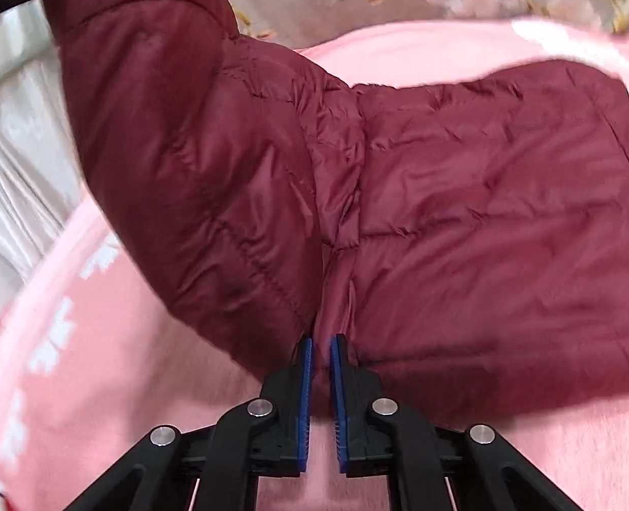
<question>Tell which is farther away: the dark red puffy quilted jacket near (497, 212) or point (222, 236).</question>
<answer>dark red puffy quilted jacket near (497, 212)</answer>
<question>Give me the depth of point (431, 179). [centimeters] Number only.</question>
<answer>16.5</answer>
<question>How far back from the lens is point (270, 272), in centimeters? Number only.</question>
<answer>10.5</answer>
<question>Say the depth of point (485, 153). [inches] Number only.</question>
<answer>6.5</answer>
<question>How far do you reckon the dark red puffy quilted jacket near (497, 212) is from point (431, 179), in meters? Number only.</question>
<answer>0.045</answer>
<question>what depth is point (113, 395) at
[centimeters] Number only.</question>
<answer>18.4</answer>
